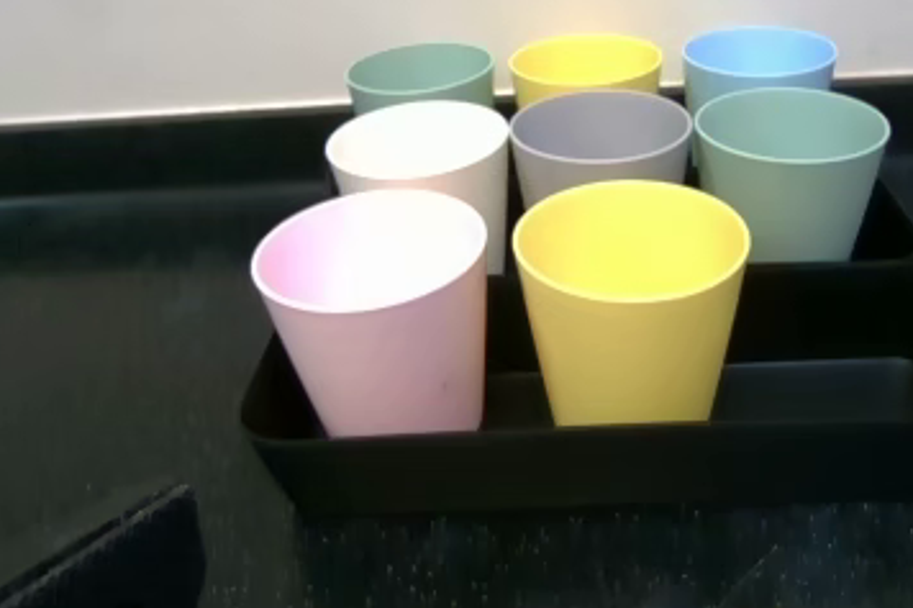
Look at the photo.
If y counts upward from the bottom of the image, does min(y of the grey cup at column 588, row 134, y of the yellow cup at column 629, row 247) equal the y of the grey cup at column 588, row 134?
No.
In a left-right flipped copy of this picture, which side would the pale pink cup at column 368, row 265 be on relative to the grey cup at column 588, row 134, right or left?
Right.
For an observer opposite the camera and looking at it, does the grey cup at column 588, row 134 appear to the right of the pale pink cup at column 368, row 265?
No.
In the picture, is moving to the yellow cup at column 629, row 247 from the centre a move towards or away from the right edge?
Towards.
